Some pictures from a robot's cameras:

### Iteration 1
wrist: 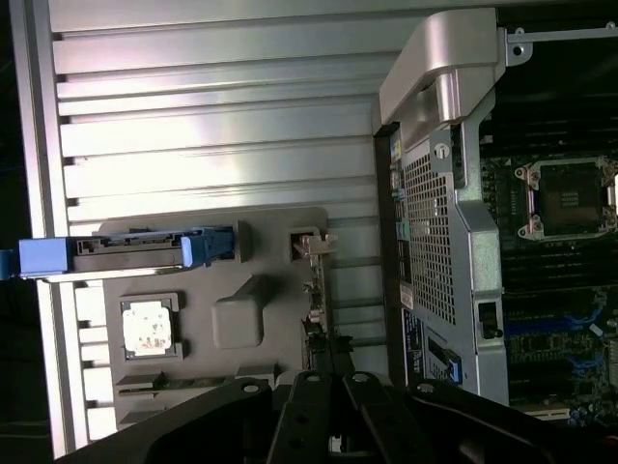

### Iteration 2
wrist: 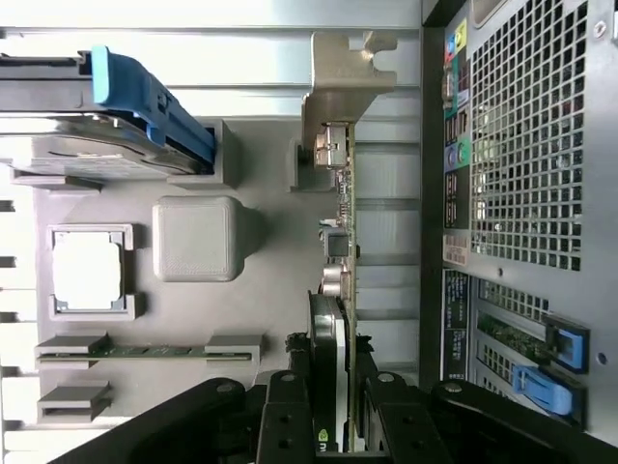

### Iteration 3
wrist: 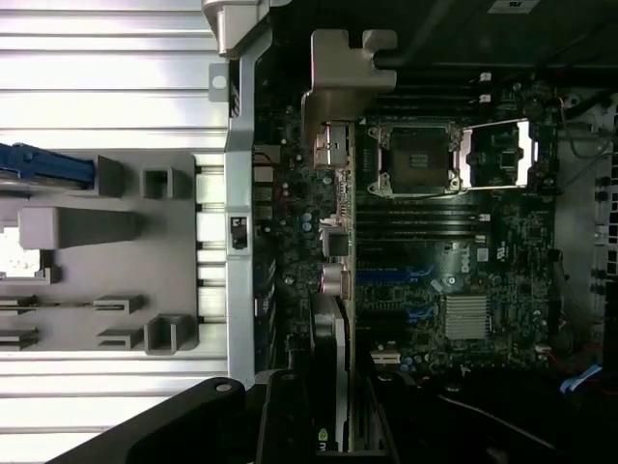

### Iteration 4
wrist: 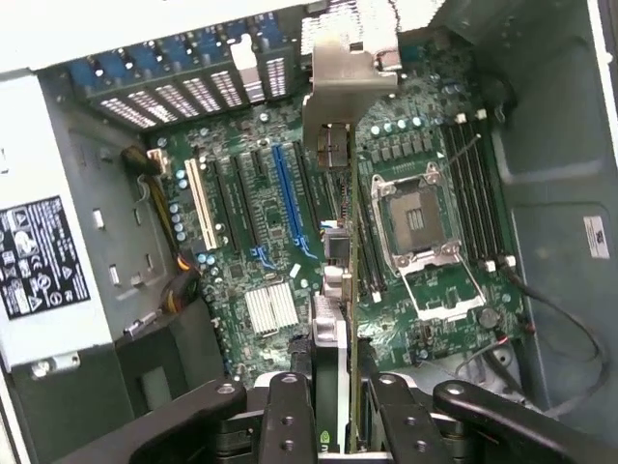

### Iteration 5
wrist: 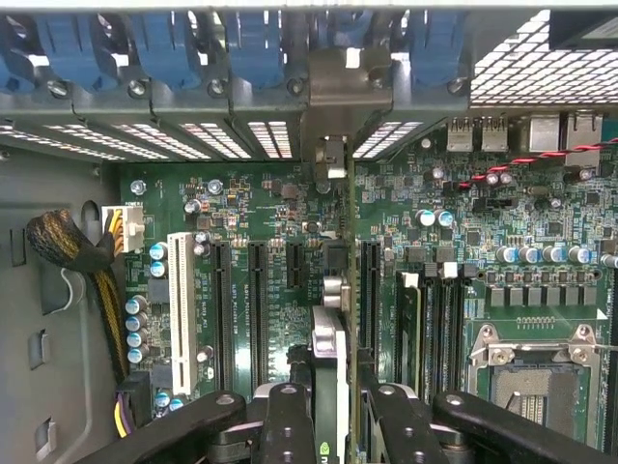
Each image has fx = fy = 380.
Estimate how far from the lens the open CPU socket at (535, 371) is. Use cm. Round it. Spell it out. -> Twenty-one centimetres
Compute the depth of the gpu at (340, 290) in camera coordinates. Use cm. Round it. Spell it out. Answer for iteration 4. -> Fourteen centimetres
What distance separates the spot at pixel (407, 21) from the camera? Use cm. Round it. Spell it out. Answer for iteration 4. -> Thirty-one centimetres
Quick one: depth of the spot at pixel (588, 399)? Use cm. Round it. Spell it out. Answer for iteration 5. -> Twenty-two centimetres
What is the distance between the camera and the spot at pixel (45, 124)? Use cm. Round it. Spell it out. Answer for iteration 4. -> Twenty-two centimetres
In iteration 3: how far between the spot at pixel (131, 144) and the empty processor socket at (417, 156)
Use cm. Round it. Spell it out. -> Thirty centimetres
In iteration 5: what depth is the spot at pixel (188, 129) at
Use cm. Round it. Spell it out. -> Twelve centimetres
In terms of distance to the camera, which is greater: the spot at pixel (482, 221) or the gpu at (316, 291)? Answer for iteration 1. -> The gpu at (316, 291)
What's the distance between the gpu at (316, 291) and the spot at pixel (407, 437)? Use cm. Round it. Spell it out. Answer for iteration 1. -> Twenty-three centimetres
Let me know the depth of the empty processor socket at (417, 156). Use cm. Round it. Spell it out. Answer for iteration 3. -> Thirty-eight centimetres
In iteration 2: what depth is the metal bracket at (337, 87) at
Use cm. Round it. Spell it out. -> Eleven centimetres
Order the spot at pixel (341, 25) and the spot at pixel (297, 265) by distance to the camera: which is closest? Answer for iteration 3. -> The spot at pixel (341, 25)
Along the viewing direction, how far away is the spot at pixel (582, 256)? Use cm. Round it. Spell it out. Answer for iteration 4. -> Twenty-nine centimetres
